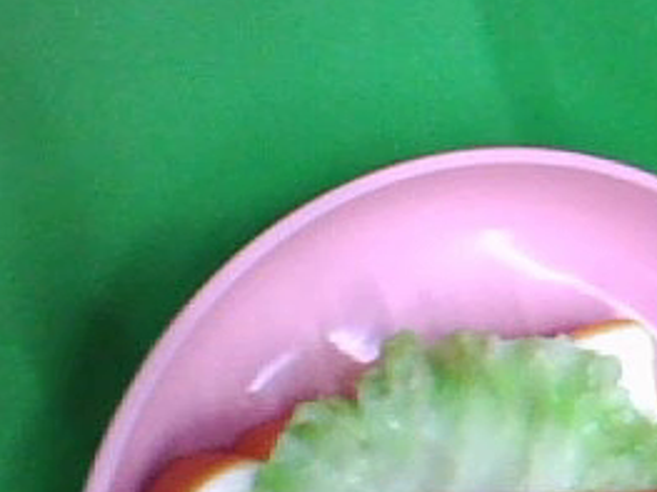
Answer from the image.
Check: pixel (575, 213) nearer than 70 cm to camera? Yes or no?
Yes.

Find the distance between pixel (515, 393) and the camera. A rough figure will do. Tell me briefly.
Looks like 26 cm.

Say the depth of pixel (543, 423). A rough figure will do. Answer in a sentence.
It's about 26 cm away.

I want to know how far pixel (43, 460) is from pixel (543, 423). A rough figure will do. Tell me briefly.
10 cm

